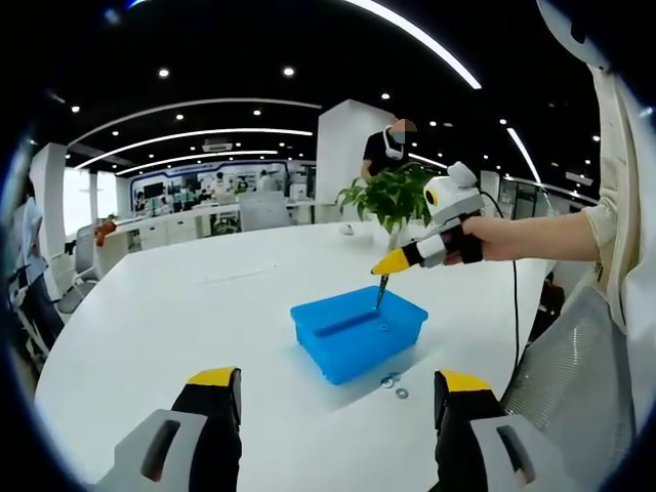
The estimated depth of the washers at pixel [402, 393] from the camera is 218 mm.
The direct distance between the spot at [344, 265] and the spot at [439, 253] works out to 387 mm.
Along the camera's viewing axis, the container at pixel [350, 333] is 325 mm out.
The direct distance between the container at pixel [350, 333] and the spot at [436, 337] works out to 143 mm.
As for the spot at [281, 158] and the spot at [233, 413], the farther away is the spot at [281, 158].
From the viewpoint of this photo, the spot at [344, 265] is 618 mm away.
